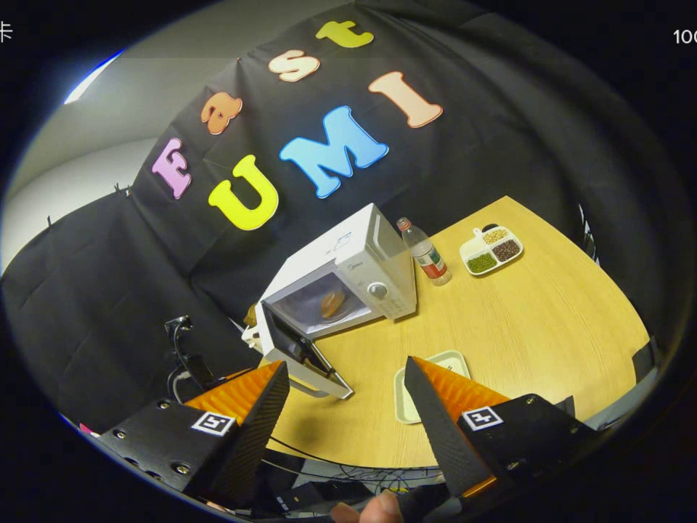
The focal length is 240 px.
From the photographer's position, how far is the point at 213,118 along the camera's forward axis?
27.04 inches

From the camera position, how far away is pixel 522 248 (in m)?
0.430

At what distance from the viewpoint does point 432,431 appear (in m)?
0.079

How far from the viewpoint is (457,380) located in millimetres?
102

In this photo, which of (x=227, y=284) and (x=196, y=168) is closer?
(x=196, y=168)

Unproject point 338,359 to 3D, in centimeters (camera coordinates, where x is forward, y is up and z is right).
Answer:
(56.9, -29.4, -2.5)

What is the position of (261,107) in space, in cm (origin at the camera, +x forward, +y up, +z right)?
(67.4, 68.8, -33.5)

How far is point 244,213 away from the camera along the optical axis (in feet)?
2.941

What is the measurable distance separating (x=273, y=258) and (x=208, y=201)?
1.432 ft

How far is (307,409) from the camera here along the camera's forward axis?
464 millimetres

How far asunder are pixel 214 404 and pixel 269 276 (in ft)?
3.275

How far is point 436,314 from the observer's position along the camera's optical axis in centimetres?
49.0

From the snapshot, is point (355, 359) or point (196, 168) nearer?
point (355, 359)

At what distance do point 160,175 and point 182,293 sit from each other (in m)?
0.752

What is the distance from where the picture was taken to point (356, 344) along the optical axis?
0.577 m

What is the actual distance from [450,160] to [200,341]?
1.619 m

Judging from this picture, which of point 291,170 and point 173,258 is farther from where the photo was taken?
point 173,258

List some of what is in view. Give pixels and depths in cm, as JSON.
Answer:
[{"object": "white microwave oven", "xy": [343, 279], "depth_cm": 50.6}]
